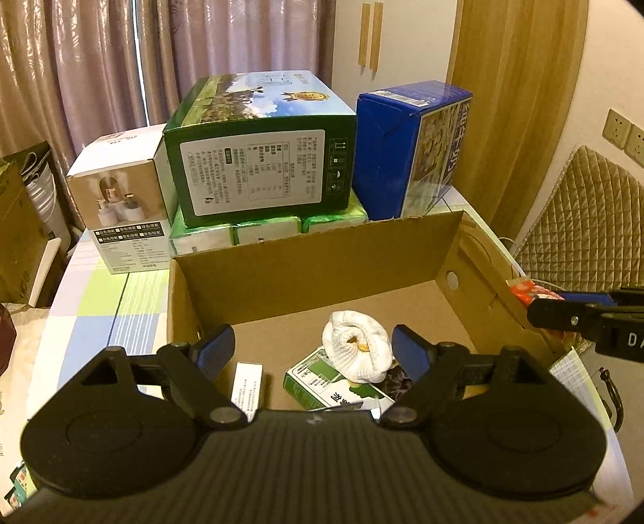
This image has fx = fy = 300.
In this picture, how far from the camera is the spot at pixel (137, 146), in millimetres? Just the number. 315
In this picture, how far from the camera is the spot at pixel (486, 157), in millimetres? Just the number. 637
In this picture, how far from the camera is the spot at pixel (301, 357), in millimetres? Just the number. 333
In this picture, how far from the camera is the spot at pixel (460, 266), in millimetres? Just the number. 356
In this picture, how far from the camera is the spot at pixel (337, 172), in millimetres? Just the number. 330
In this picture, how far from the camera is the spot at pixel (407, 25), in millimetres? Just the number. 549
